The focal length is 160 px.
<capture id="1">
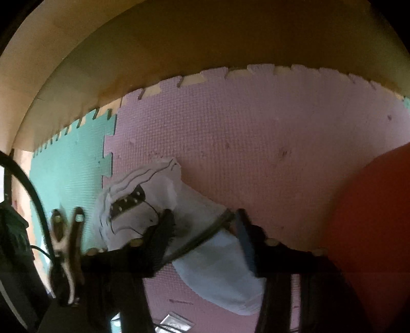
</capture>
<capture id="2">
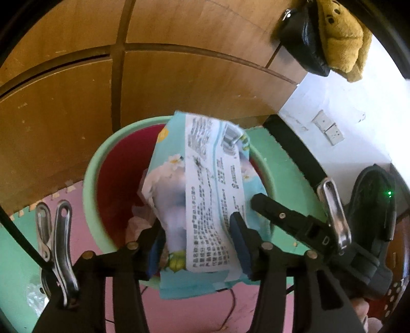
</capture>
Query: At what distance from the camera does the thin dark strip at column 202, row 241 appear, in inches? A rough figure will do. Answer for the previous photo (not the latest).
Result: 5 in
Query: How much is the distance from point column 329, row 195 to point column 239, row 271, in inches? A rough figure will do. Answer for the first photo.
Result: 4 in
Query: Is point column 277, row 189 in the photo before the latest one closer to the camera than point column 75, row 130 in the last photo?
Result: yes
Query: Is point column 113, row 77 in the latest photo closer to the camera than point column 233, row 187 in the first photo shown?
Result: no
